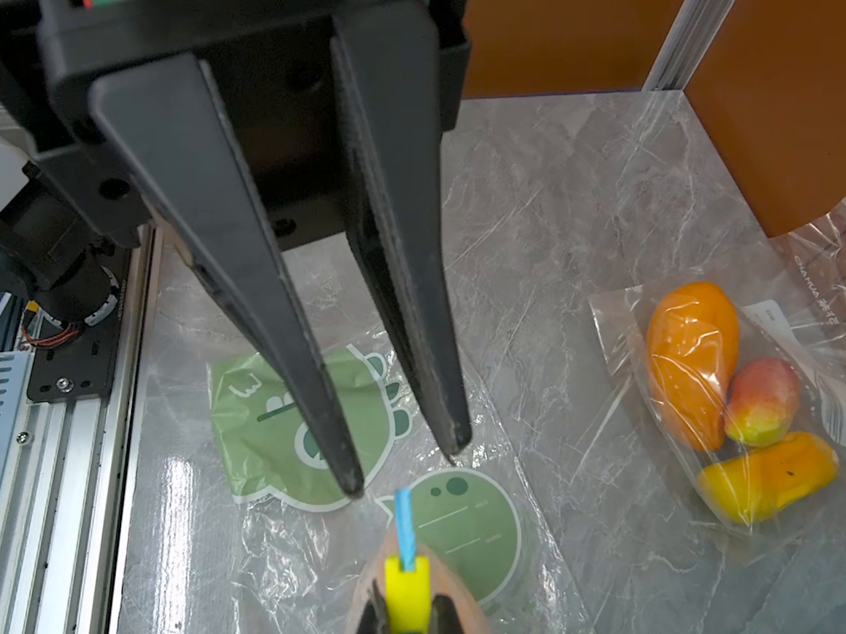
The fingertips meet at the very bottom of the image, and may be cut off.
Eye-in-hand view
For the next grasp on the mango seen at column 762, row 406, shift left or shift right?
Answer:
Right
In this picture, how far from the camera is the mango seen at column 762, row 406 (cm)?
Answer:
Approx. 40.4cm
